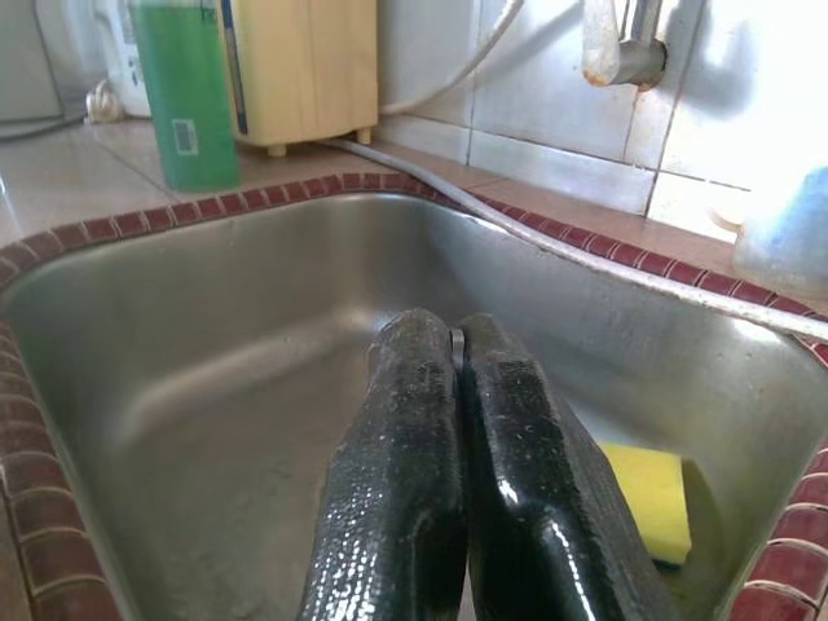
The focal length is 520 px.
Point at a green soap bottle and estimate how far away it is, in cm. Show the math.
Pixel: (176, 31)
Opposite edges: (149, 98), (225, 87)
Size in pixels = √((225 - 149)² + (98 - 87)²) = 77 px
True size ≈ 5.6 cm
Distance from the camera = focal length × true size / size in pixels = 520 × 5.6 / 77 = 37.8 cm
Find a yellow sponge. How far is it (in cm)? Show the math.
Pixel: (651, 481)
Opposite edges: (638, 447), (686, 553)
Size in pixels = √((686 - 638)² + (553 - 447)²) = 116 px
True size ≈ 7.1 cm
Distance from the camera = focal length × true size / size in pixels = 520 × 7.1 / 116 = 31.8 cm
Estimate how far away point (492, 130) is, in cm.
49.2
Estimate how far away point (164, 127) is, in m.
0.403
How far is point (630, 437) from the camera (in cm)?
36.8
